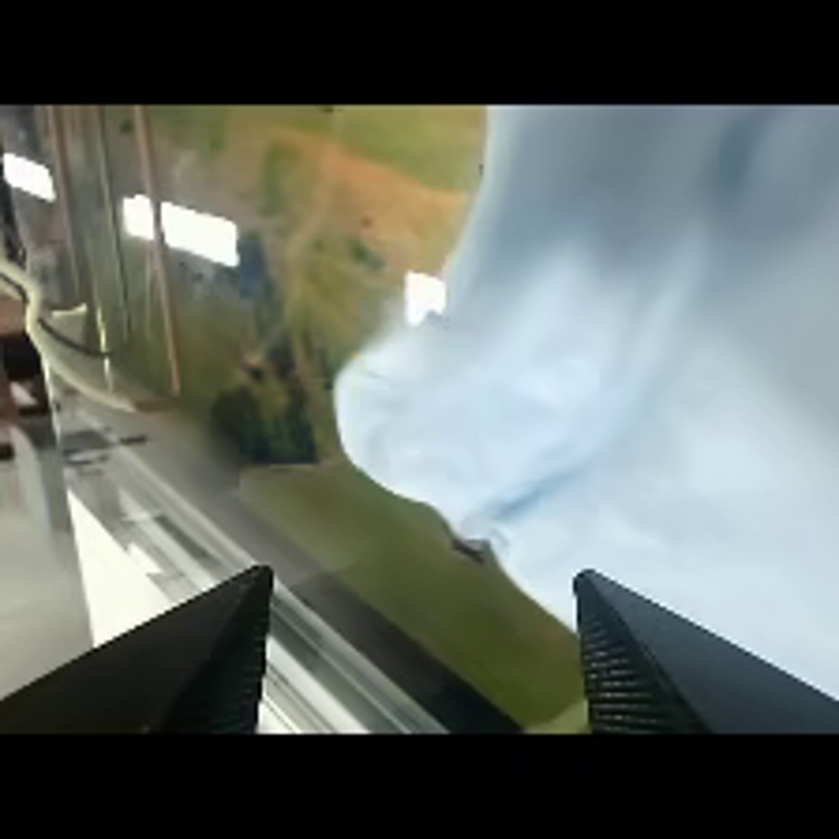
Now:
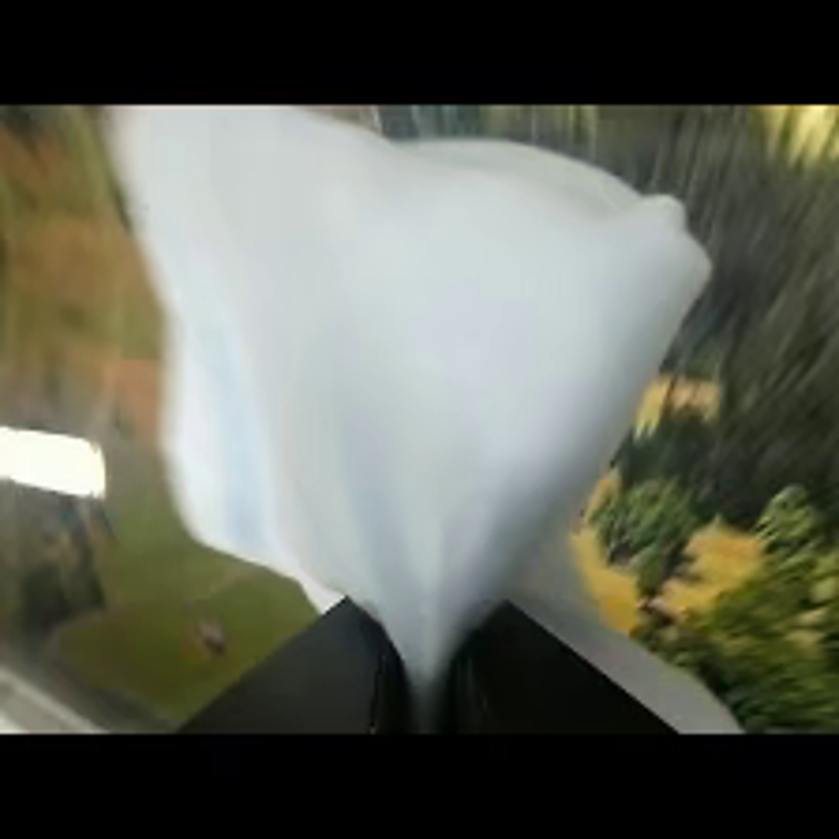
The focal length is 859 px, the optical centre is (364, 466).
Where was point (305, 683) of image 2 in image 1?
on the gripper
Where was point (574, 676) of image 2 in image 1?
on the gripper
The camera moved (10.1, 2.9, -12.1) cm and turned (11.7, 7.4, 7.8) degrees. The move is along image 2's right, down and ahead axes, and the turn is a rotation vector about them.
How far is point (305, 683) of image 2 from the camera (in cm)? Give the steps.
Match in image 1: it moves with the camera, so can't triangulate
Estimated depth ≈ 11.2 cm
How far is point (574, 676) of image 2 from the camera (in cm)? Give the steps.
Match in image 1: it moves with the camera, so can't triangulate
Estimated depth ≈ 11.7 cm
